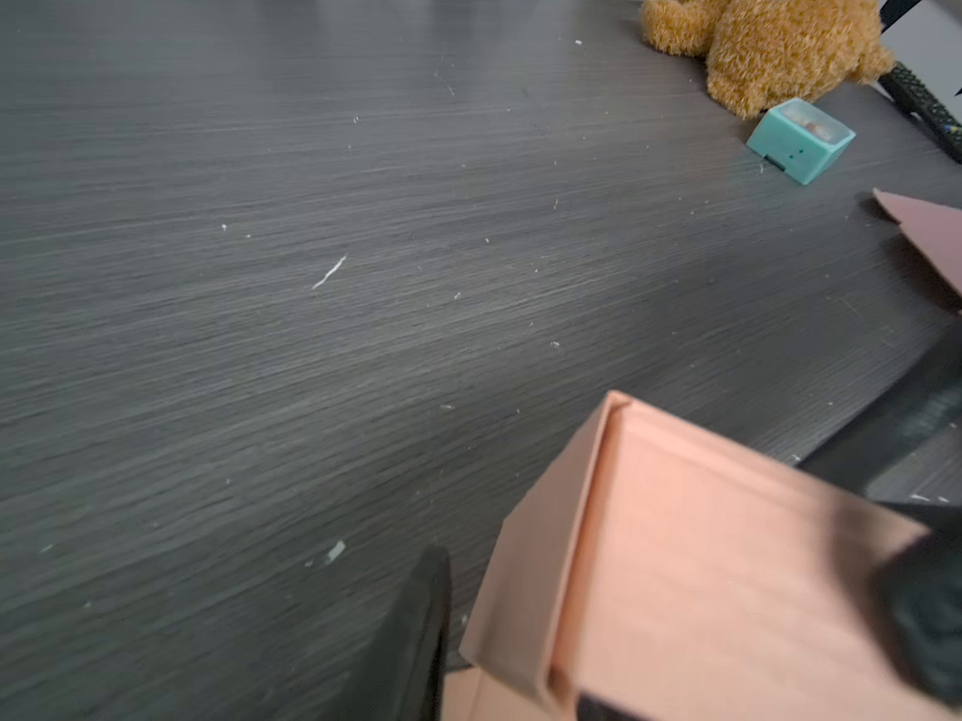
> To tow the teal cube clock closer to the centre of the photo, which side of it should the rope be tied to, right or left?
Left
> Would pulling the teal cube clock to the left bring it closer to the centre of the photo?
Yes
